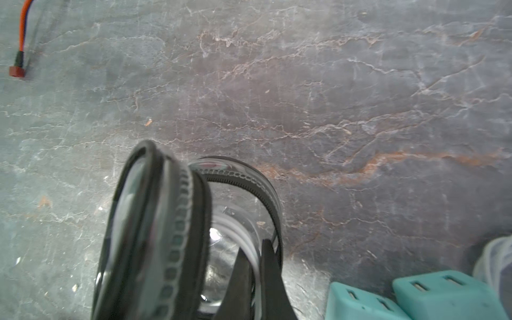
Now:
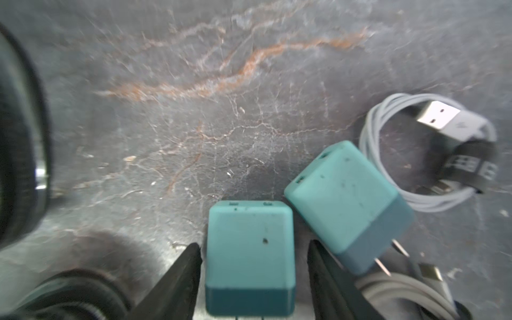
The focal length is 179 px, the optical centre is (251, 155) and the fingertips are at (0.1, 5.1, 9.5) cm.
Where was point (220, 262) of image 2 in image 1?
out of view
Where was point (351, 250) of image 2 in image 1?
out of view
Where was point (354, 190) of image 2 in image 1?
out of view
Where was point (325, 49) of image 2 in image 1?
[450, 164]
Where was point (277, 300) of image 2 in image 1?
out of view
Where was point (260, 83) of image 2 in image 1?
[379, 183]
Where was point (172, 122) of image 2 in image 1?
[297, 201]
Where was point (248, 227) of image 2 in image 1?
out of view
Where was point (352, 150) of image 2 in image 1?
[493, 298]
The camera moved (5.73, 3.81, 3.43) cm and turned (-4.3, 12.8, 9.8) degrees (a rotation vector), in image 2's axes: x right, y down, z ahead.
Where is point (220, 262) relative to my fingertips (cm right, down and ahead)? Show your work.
Same point in image 1: out of view, so can't triangulate
Depth by eye ≈ 8.1 cm
Right of the camera ≈ -1.4 cm
Down from the camera ≈ 4.5 cm
From the fingertips = (right, down, depth) - fingertips = (-1.4, 4.5, 8.1) - (0.1, 5.1, 9.5) = (-1.5, -0.6, -1.4) cm
Would the fingertips close on that exact spot? maybe
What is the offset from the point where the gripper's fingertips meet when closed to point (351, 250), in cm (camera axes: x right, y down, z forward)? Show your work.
Same point in image 1: out of view, so can't triangulate
Depth by eye ≈ 8.0 cm
Right of the camera ≈ 4.5 cm
Down from the camera ≈ 4.0 cm
From the fingertips = (right, down, depth) - fingertips = (4.5, 4.0, 8.0) - (0.1, 5.1, 9.5) = (4.4, -1.1, -1.5) cm
Would the fingertips close on that exact spot? maybe
